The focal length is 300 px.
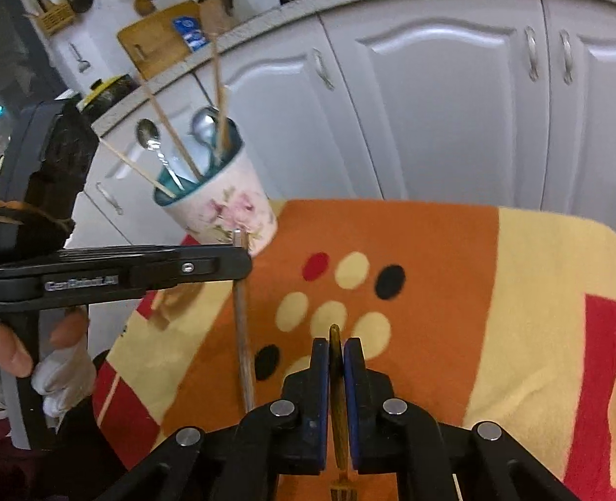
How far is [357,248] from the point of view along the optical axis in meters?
0.299

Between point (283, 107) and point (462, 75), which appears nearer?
point (462, 75)

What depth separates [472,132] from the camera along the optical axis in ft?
1.825

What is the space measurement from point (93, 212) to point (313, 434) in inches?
30.34

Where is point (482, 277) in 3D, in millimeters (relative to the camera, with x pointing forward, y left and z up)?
(220, -144, -21)

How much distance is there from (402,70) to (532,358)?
584 mm

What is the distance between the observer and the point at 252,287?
32.2 cm

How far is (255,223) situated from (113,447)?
1.057ft

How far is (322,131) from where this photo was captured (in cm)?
76.4

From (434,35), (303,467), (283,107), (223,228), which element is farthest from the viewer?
(283,107)

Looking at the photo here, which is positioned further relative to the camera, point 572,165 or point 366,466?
point 572,165

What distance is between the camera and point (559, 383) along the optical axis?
137mm

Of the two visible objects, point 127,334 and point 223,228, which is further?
point 127,334

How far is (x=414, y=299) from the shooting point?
235 mm

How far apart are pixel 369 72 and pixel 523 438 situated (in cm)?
67.2

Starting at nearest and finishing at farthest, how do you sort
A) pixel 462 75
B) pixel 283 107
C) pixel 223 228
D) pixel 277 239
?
pixel 223 228 < pixel 277 239 < pixel 462 75 < pixel 283 107

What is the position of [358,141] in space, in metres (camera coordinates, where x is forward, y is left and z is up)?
(0.739, -0.126, 0.283)

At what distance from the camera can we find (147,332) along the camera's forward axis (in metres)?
0.349

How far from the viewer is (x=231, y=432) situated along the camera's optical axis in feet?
0.232

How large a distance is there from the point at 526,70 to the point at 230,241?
0.592 m

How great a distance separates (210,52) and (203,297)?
2.243 ft

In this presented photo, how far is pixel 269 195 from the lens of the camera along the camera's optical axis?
3.639 feet

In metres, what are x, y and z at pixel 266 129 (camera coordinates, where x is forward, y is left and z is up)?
(0.846, 0.125, 0.359)
